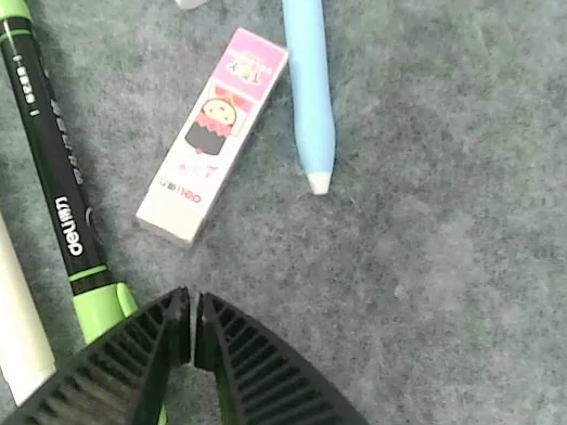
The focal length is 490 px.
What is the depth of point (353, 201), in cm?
14.5
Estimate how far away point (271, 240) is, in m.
0.141
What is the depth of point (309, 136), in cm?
13.6
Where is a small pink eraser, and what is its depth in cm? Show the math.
Position in the image: (194, 170)
Edges: (161, 233), (263, 38)
Apparent size = √((263 - 161)² + (233 - 38)²) = 220 px
Real size ≈ 5.9 cm
Depth = focal length × real size / apparent size = 490 × 5.9 / 220 = 13.1 cm
